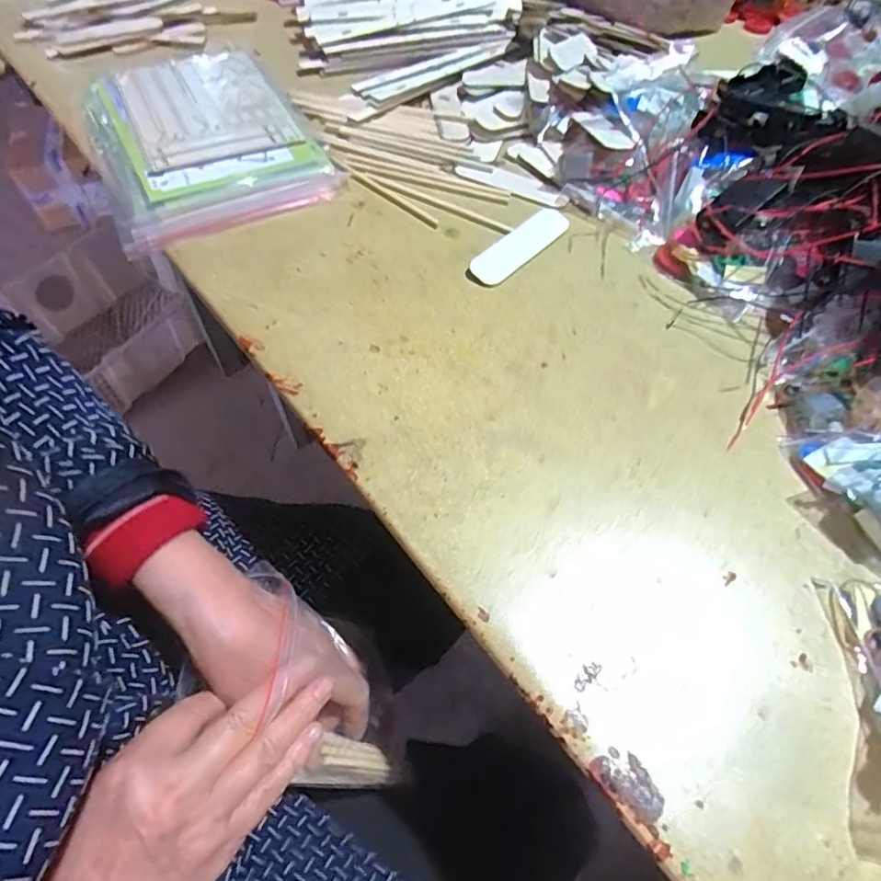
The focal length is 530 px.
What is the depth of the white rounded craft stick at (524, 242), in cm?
42.1
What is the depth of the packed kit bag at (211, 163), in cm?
47.1
